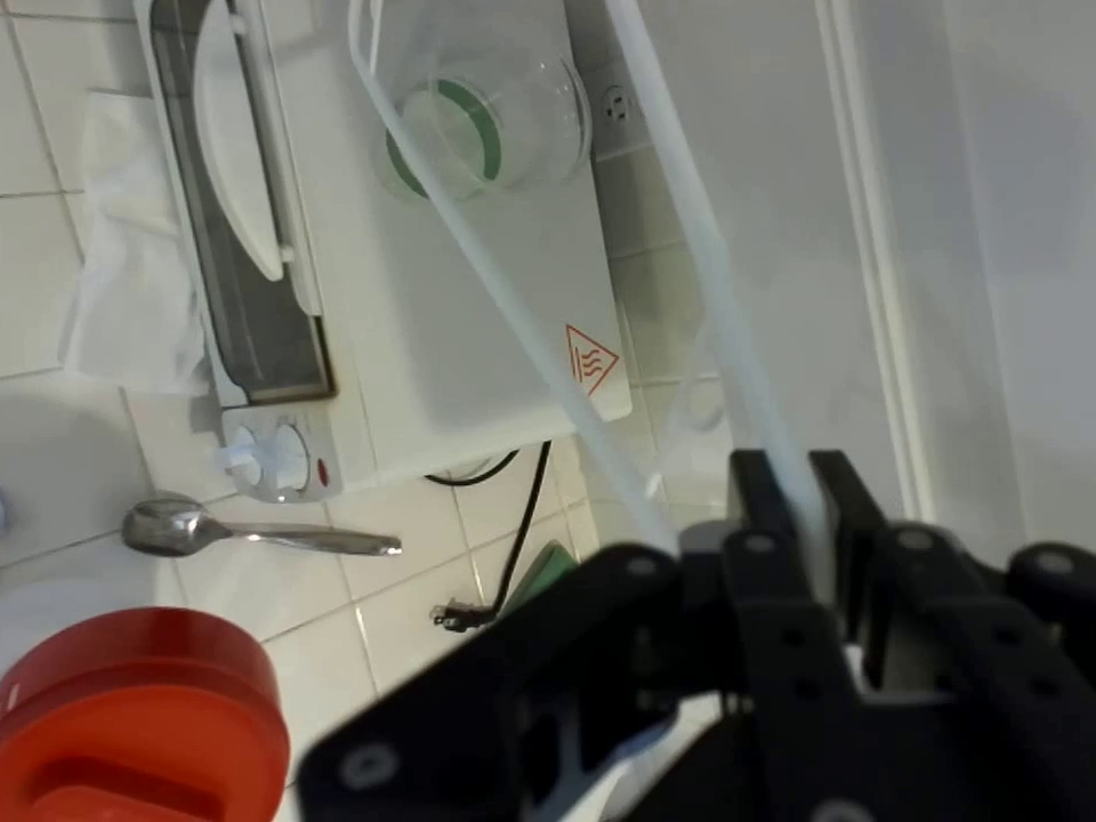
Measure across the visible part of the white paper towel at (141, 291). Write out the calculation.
True span ≈ 18.0 cm
Edge pixels: (132, 388), (158, 124)
Apparent span = √((158 − 132)² + (388 − 124)²) = 265 px
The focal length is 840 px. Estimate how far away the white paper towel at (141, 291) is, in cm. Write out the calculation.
Distance from the camera = focal length × true span ÷ apparent span = 840 × 18.0 ÷ 265 = 57.1 cm
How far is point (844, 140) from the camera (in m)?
0.20
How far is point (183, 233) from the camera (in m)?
0.57
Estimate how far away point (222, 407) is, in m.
0.58
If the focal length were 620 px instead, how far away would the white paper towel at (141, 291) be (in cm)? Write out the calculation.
Distance from the camera = focal length × true span ÷ apparent span = 620 × 18.0 ÷ 265 = 42.1 cm
